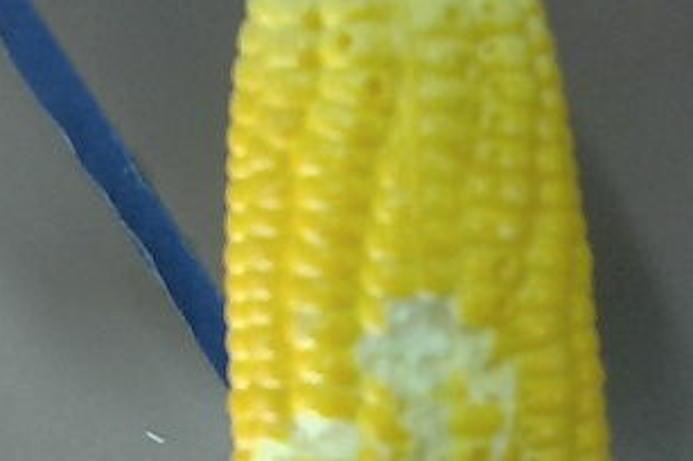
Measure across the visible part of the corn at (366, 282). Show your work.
Physical size ~ 4.5 cm
Endpoints: (226, 288), (589, 274)
Size in pixels = sqrt((589 - 226)**2 + (288 - 274)**2) = 363 px
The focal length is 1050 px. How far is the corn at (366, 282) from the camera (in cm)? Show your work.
Distance from the camera = focal length * physical size / size in pixels = 1050 * 4.5 / 363 = 13.0 cm
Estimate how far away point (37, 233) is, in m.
0.225
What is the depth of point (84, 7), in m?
0.216
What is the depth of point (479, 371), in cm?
12.0
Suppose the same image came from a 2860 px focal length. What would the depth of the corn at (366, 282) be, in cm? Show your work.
Distance from the camera = focal length * physical size / size in pixels = 2860 * 4.5 / 363 = 35.5 cm
